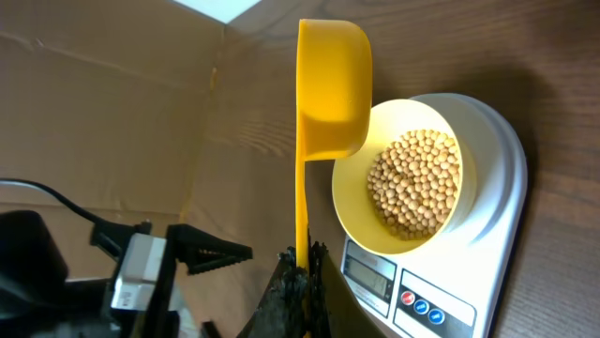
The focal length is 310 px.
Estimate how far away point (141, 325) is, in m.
0.238
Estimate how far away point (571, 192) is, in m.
0.206
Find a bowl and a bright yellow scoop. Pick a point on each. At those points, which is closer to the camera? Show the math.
Bowl: at (400, 116), depth ≈ 24.5 cm
Bright yellow scoop: at (334, 70), depth ≈ 11.3 cm
Comparison: 11.3 < 24.5
Closer to the camera: bright yellow scoop
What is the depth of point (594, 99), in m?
0.204
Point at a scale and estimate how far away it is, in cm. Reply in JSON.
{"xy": [427, 290], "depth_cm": 25.5}
